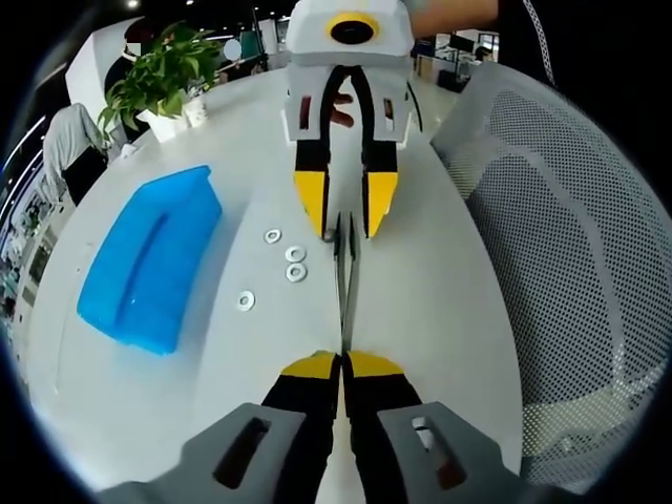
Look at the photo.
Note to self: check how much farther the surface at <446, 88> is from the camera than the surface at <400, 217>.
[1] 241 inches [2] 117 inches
[2] 117 inches
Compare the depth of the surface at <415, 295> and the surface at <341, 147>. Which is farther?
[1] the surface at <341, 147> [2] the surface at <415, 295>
[1] the surface at <341, 147>
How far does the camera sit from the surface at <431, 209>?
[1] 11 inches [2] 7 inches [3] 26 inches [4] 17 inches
[2] 7 inches
